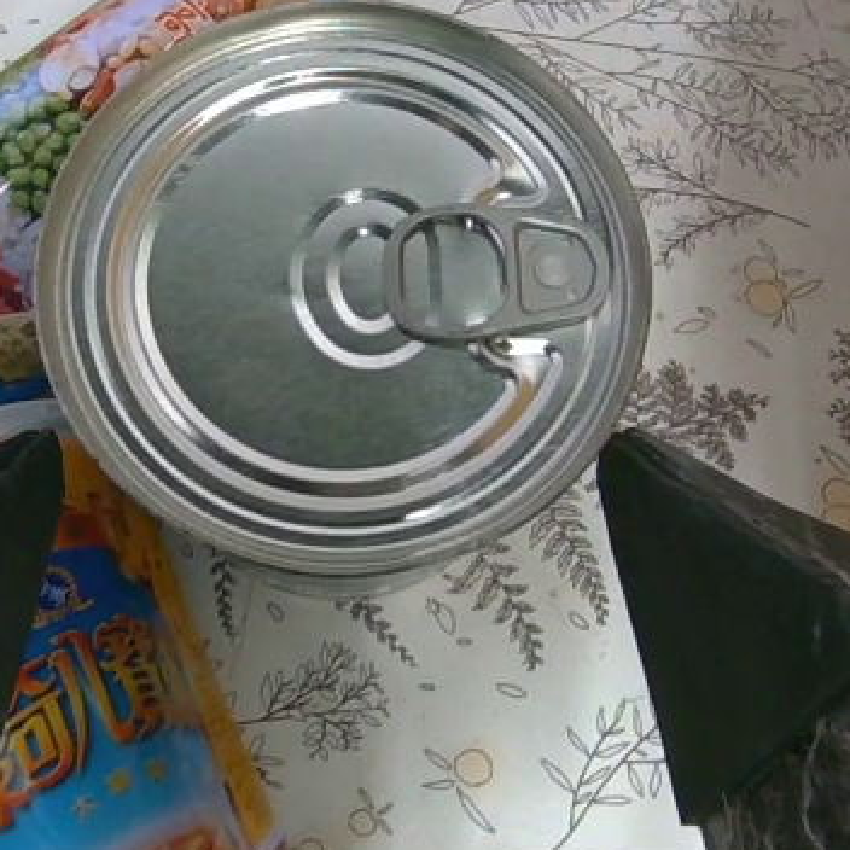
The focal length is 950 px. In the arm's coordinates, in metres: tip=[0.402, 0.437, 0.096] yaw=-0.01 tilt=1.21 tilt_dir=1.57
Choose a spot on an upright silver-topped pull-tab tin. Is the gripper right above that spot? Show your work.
Upright silver-topped pull-tab tin: pixel (344, 276)
Spot straight below the gripper: (332, 452)
Gap right in the image ≈ 0.002 m
Gap up in the image ≈ 0.021 m
Image right, in the arm's axes = (cos(yaw), sin(yaw)) = (cos(-0.01), sin(-0.01)) = (1.000, -0.010)
Image up, in the arm's axes = (-sin(yaw), cos(yaw)) = (0.010, 1.000)
Move = gap right * image right + gap up * image up = 0.002 * (1.000, -0.010) + 0.021 * (0.010, 1.000) = (0.002, 0.021) m
Target = tip + move = (0.402, 0.437) + (0.002, 0.021) = (0.404, 0.458) m
Length of the move = sqrt(0.002^2 + 0.021^2) = 0.021 m
Lined up (within 0.02 m)? 0.021 >= 0.02, so no
